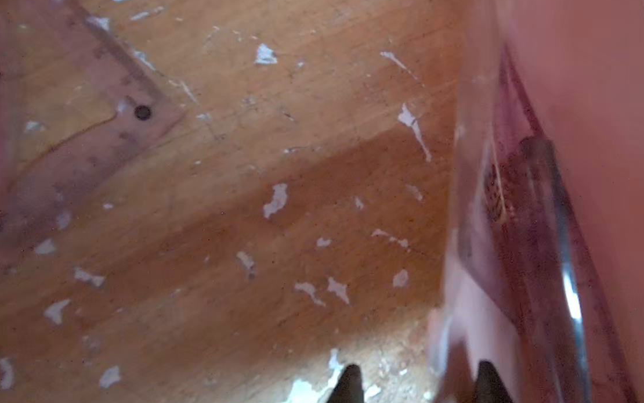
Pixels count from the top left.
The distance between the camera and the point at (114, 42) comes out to 5 in.
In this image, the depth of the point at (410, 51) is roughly 5 in.
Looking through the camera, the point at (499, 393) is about 3 in away.
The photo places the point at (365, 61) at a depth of 5 in.
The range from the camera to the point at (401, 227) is 5 in.
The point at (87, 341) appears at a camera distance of 5 in.
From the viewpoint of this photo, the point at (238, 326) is 5 in away.
